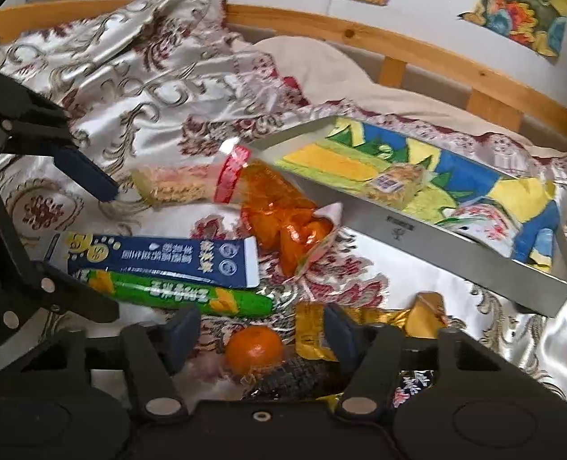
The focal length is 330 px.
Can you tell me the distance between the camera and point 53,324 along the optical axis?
0.528 feet

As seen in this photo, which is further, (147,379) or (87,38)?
(87,38)

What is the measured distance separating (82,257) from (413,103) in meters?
0.562

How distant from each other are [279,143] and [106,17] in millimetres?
417

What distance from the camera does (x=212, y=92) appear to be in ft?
1.651

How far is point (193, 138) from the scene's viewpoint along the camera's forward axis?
16.61 inches

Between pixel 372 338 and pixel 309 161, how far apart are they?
346mm

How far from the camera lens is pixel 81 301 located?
5.36 inches

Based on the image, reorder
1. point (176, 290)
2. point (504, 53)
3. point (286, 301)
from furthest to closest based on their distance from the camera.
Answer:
point (504, 53), point (286, 301), point (176, 290)

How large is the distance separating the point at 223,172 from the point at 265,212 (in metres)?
0.043

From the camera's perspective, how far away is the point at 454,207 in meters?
0.355

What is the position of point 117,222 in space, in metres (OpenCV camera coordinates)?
(-0.133, -0.006, 0.246)

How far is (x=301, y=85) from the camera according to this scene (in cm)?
60.4

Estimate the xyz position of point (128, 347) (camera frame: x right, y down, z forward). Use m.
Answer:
(-0.039, 0.030, 0.075)

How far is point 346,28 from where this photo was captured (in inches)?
23.77

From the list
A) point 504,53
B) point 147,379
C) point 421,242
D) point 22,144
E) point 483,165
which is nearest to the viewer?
point 147,379

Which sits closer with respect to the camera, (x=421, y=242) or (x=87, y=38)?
(x=421, y=242)

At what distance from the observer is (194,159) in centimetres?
37.9

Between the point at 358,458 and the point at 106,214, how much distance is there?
0.872ft

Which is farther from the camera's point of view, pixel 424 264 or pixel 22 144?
pixel 424 264

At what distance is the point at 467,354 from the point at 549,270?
275 mm

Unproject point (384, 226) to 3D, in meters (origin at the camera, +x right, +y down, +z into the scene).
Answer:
(0.083, -0.003, 0.268)

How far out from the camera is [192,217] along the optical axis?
0.263 meters
